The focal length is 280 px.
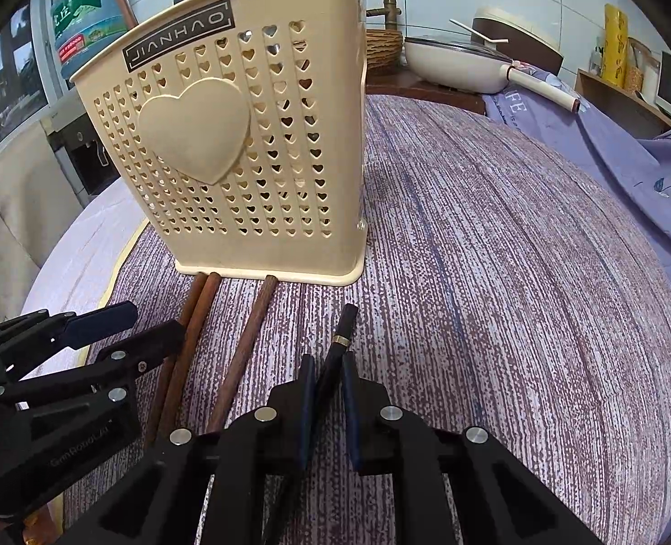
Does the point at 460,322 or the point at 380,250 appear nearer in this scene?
the point at 460,322

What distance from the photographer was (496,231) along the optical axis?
183 millimetres

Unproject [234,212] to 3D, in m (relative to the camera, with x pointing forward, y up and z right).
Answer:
(0.130, 0.030, -0.050)

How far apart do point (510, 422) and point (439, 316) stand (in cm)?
6.8

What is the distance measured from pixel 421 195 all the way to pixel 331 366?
0.157 m

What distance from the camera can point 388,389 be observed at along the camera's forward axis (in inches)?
4.64

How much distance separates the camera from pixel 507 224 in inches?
7.29

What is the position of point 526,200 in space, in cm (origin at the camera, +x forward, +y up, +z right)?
(20.9, 7.0, 17.7)

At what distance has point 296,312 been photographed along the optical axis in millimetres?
149

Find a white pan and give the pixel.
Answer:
[457, 62]

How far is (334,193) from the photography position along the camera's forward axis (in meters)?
0.115

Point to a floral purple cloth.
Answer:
[648, 166]

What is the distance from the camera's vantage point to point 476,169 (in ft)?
0.794

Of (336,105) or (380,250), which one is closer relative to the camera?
(336,105)

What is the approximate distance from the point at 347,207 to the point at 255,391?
96mm

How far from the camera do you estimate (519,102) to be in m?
0.446

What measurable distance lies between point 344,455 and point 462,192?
0.707ft

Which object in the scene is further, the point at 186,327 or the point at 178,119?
the point at 186,327

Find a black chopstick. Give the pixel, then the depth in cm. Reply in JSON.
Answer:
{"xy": [344, 329], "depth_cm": 13.6}

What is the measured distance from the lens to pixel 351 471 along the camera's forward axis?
0.094 metres
